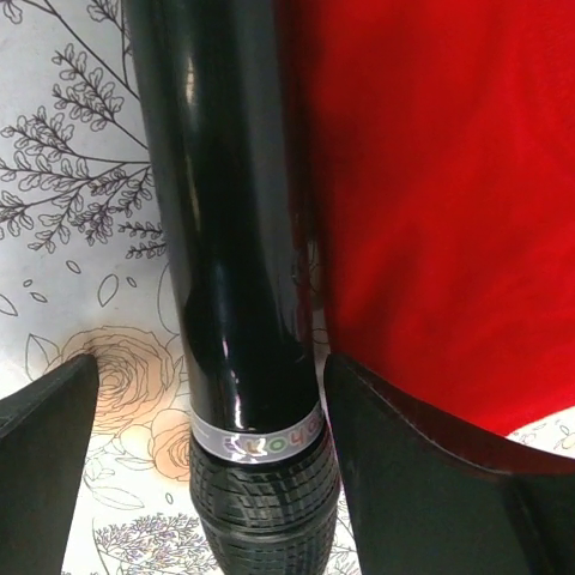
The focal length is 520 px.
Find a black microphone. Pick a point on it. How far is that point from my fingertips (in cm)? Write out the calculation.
Where the fingertips would meet: pixel (212, 358), depth: about 14.9 cm
Black microphone: pixel (236, 238), depth: about 10.5 cm
Ahead = object depth - fingertip depth = 10.5 - 14.9 = -4.4 cm
Right of the fingertips: about 0.5 cm
Down from the fingertips: about -3.0 cm
Total distance = sqrt(ahead^2 + right^2 + down^2) = sqrt((-4.4)^2 + 0.5^2 + (-3.0)^2) = 5.3 cm
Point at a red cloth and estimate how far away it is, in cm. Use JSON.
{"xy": [524, 179], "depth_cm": 13.0}
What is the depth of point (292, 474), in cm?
12.9
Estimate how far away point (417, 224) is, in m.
0.13
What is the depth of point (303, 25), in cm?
10.7
